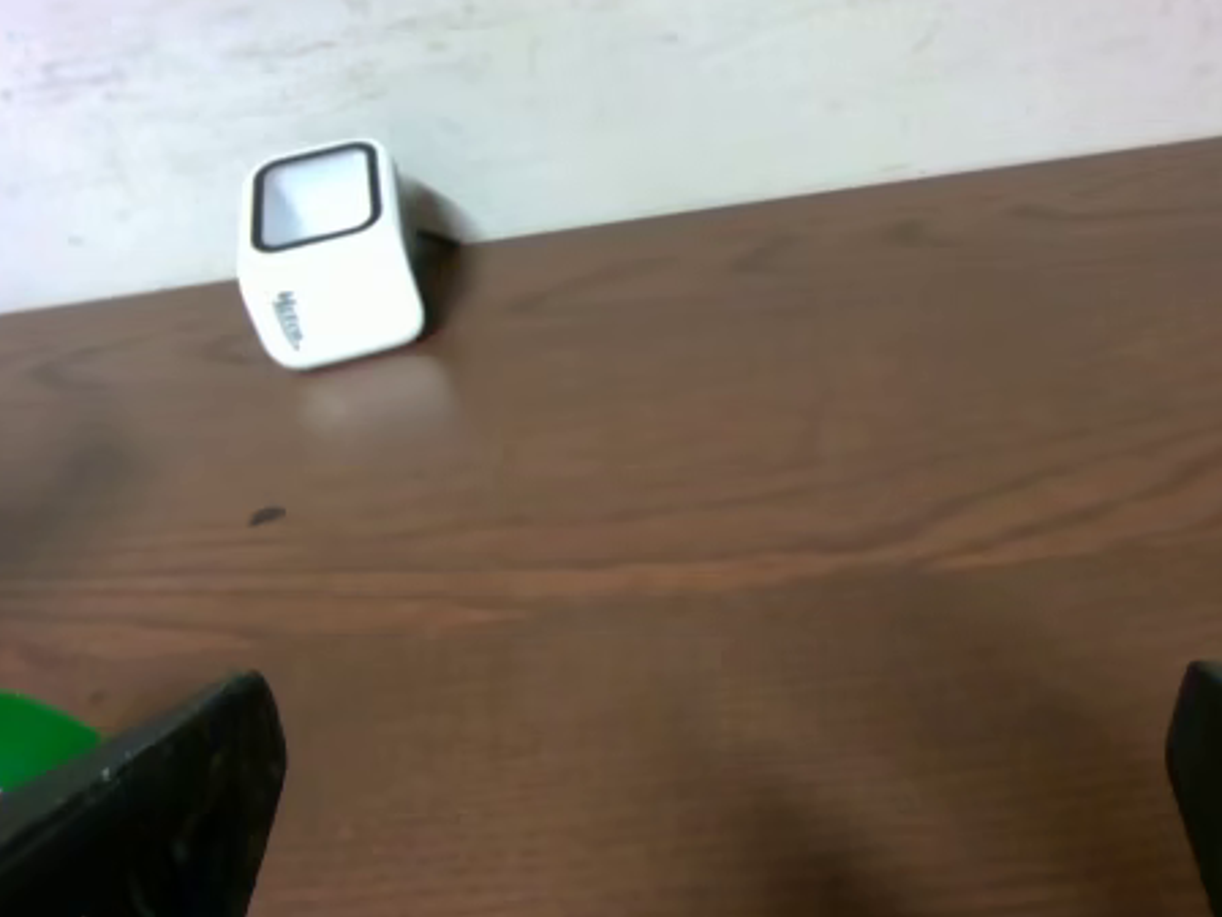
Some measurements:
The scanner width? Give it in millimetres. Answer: 90 millimetres
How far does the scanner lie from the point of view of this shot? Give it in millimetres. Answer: 460 millimetres
